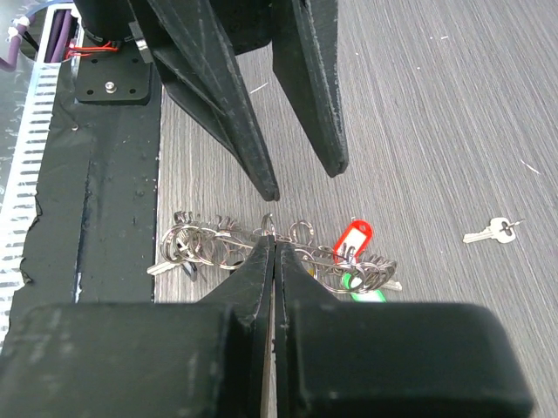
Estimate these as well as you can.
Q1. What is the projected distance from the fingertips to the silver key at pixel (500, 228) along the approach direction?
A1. 4.3 in

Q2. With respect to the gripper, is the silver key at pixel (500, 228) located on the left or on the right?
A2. right

